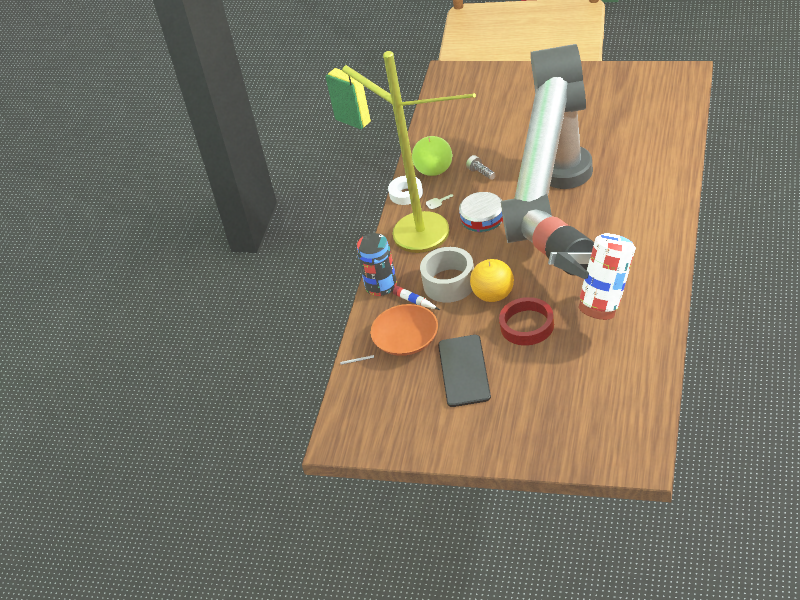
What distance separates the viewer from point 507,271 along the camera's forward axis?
2583mm

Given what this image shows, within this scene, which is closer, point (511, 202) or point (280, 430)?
point (511, 202)

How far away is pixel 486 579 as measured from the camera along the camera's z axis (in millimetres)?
3264

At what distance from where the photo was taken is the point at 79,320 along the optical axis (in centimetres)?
407.7

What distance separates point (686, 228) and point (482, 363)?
49.0 cm

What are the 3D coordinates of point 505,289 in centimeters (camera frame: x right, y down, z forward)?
(18.8, -1.9, 258.0)

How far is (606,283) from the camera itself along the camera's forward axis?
2421 millimetres

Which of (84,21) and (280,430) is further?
(84,21)

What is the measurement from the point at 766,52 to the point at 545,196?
2132mm

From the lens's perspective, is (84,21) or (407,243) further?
(84,21)

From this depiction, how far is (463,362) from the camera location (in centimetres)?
251.3

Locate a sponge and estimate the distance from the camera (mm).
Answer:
[347,99], 2650 mm

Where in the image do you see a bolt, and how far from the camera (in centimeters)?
(477, 166), 286.6 centimeters

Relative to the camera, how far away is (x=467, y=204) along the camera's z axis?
276.7cm

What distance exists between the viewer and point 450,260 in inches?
105.51

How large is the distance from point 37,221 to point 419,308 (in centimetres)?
216.8

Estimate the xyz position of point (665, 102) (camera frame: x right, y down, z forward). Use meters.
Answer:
(0.542, -0.403, 2.954)

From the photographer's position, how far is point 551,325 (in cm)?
253.3

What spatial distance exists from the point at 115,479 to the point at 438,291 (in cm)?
136.6
